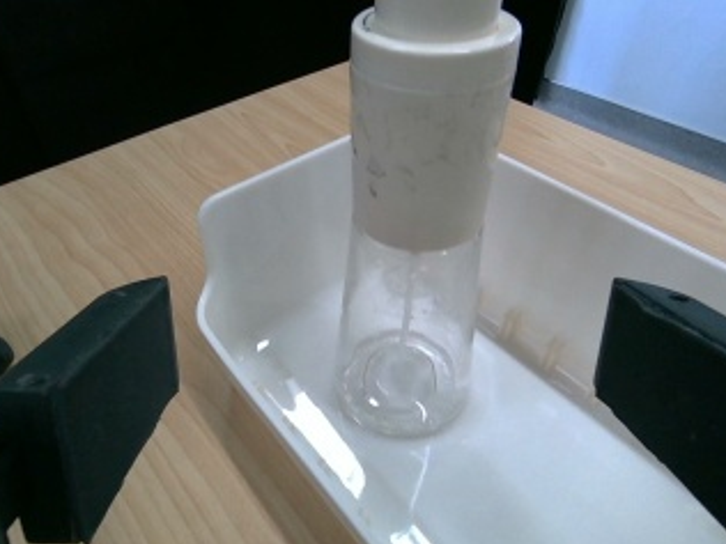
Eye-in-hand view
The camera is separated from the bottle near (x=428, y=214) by 14.7 cm.
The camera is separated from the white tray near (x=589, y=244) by 20.9 cm.
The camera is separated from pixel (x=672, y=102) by 150.2 cm.
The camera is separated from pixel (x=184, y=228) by 33.6 cm.
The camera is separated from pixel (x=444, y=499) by 20.4 cm.
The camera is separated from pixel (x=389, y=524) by 19.7 cm.
